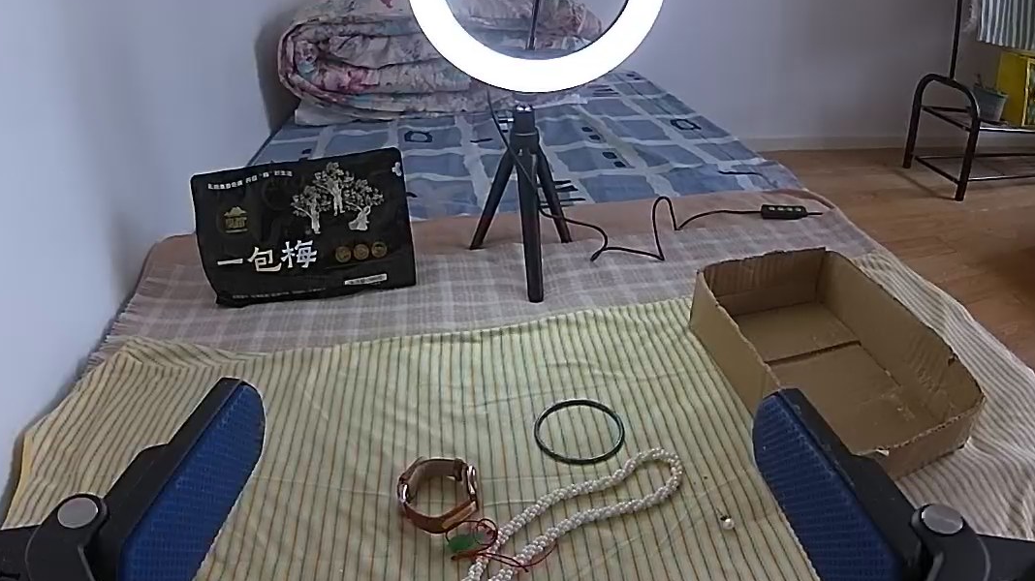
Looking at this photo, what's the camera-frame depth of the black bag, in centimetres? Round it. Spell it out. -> sixty-one centimetres
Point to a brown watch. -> (438, 487)
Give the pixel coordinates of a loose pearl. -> (726, 520)
